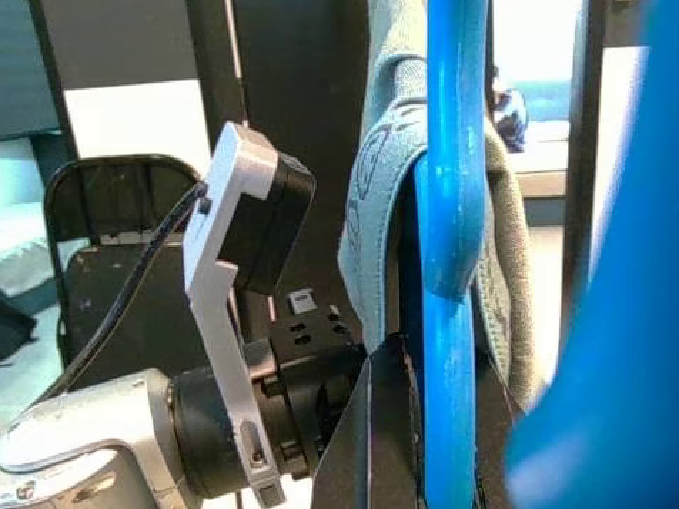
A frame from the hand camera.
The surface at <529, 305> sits 4.7 in from the camera.
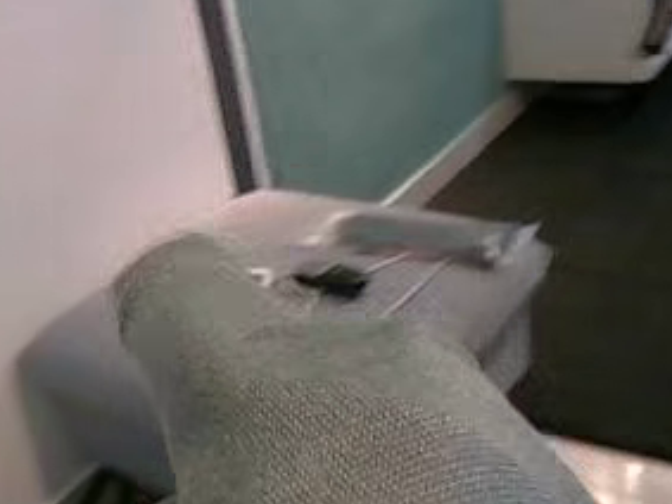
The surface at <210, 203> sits 54.3 in from the camera.
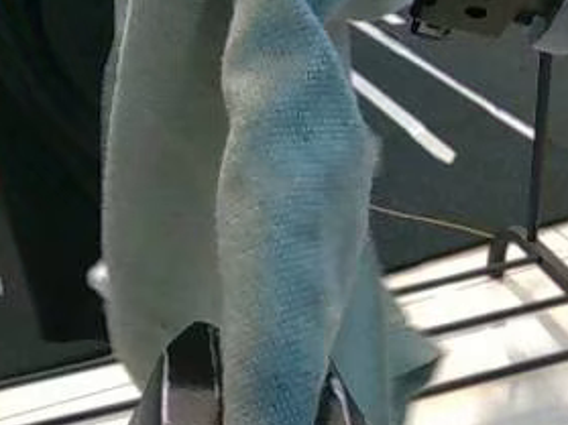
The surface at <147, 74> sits 4.5 in from the camera.
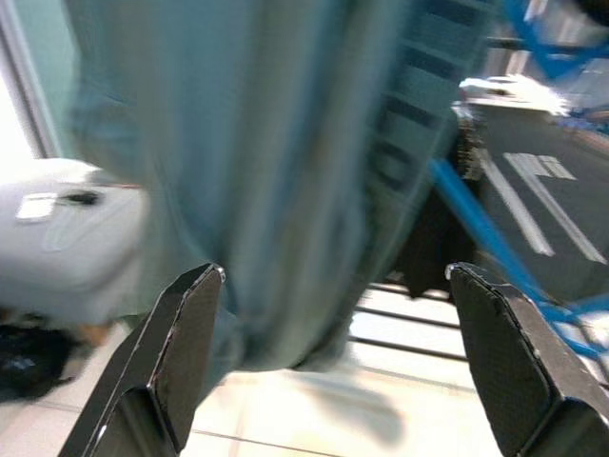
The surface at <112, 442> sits 2.4 in from the camera.
